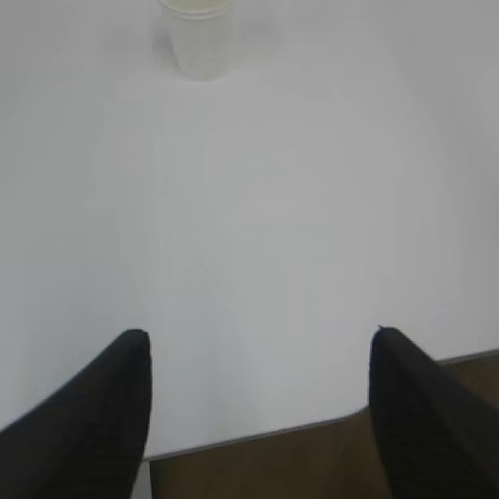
**Question:** Tell me how far the end effector's fingertips are from the paper cup seen at (198, 40). (Unit: mm) Leave out the unit.
**Answer:** 413

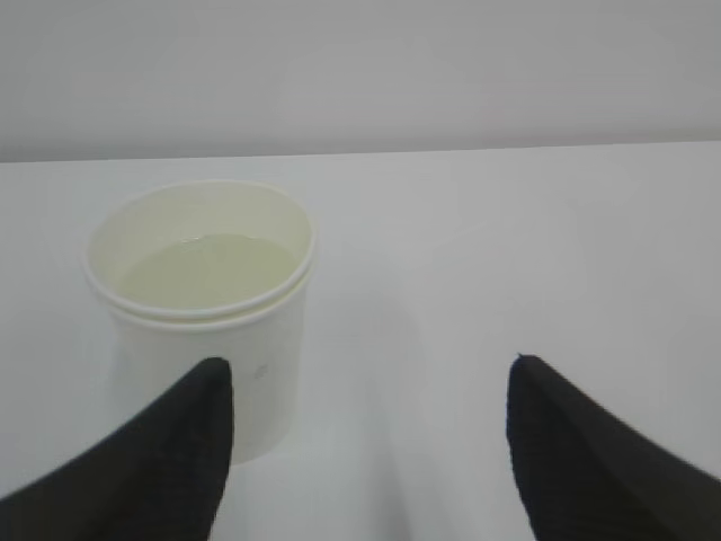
**Question:** Tell me how far the end effector's fingertips are from the cup seen at (204, 327). (Unit: mm) Leave out the unit.
**Answer:** 59

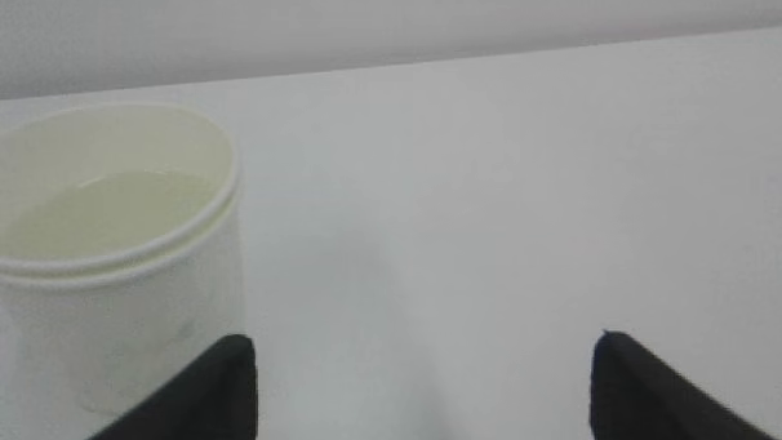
**Question:** Tell me how far the end effector's fingertips are from the cup seen at (123, 275). (Unit: mm) Leave out the unit.
**Answer:** 76

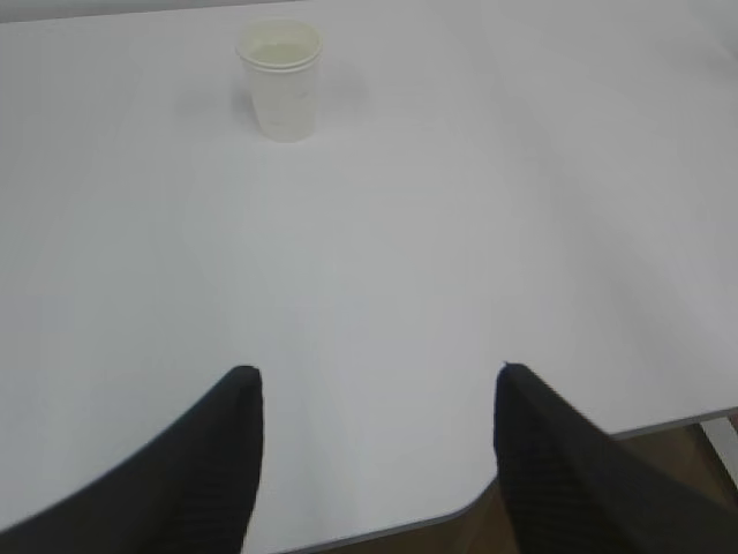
**Question:** Tell me how far the end effector's fingertips are from the paper cup. (Unit: mm) Leave out the unit.
**Answer:** 402

